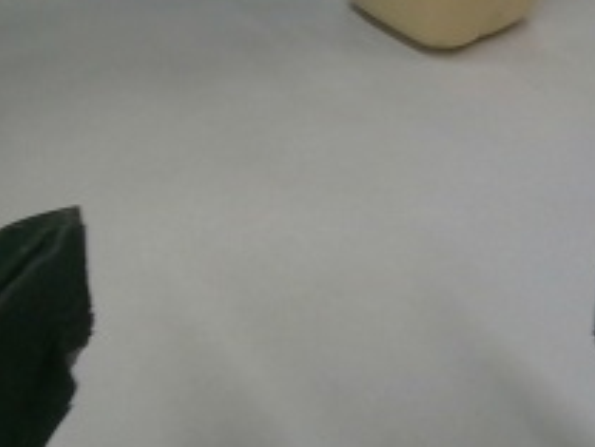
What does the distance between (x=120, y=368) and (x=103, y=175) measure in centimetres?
9.0

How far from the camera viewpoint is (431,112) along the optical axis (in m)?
0.278

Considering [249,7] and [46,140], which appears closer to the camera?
[46,140]

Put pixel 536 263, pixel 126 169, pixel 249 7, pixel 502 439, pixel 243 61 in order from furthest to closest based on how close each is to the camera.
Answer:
pixel 249 7
pixel 243 61
pixel 126 169
pixel 536 263
pixel 502 439

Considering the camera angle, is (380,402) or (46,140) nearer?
(380,402)

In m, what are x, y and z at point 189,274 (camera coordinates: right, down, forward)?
(-0.037, 0.018, 0.212)

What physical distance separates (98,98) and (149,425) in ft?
0.546

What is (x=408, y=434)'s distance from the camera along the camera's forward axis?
174 millimetres

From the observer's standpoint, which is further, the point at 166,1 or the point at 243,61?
the point at 166,1

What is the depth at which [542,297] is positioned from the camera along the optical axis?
0.208m

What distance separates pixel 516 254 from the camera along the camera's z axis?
0.220 m

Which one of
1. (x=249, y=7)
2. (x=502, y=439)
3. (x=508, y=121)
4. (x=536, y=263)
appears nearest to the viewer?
(x=502, y=439)

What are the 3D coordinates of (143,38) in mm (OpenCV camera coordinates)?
(-81, -97, 320)

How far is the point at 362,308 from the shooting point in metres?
0.204

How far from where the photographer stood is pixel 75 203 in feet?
0.772

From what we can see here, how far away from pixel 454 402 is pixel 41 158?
0.186 m

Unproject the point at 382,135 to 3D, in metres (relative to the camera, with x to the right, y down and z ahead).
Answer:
(0.037, -0.038, 0.267)

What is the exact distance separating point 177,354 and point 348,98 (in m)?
0.149

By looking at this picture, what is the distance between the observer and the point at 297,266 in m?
0.216

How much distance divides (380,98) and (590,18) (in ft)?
0.475

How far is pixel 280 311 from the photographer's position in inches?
7.96

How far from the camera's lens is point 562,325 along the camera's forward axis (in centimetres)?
20.0

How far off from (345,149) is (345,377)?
0.349 ft
